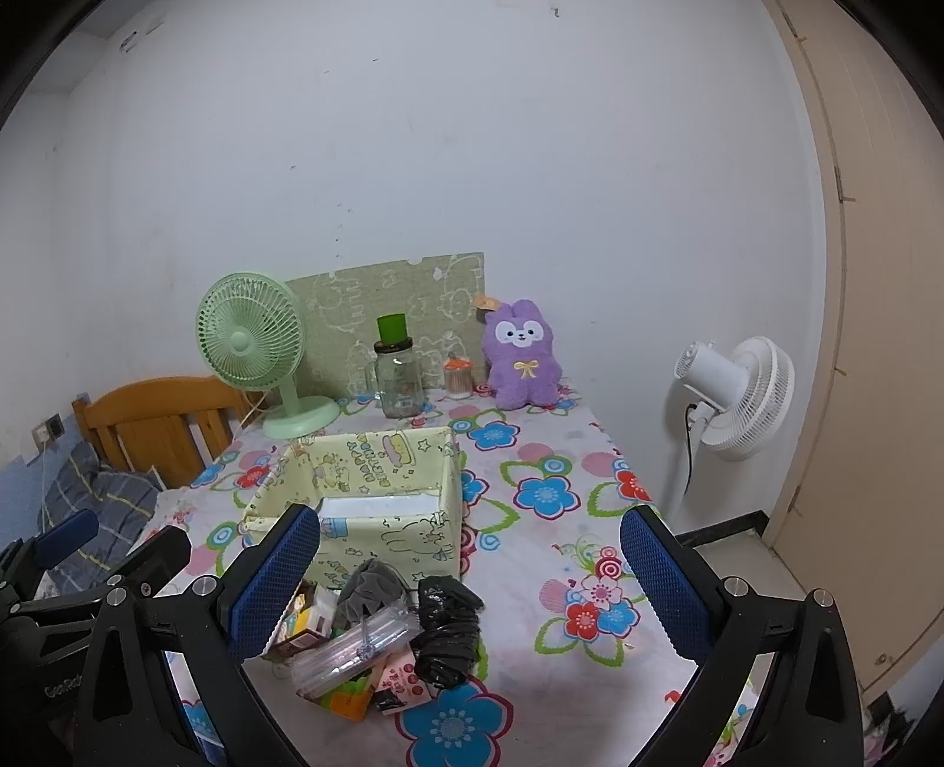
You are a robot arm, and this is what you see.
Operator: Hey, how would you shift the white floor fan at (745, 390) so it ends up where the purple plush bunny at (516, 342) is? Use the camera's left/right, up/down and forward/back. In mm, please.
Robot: Left: 484 millimetres, up: 84 millimetres and forward: 66 millimetres
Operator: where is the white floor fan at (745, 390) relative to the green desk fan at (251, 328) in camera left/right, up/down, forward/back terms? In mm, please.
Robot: Right: 925 millimetres, down: 93 millimetres and forward: 87 millimetres
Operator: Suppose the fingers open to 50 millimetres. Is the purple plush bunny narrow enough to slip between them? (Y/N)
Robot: N
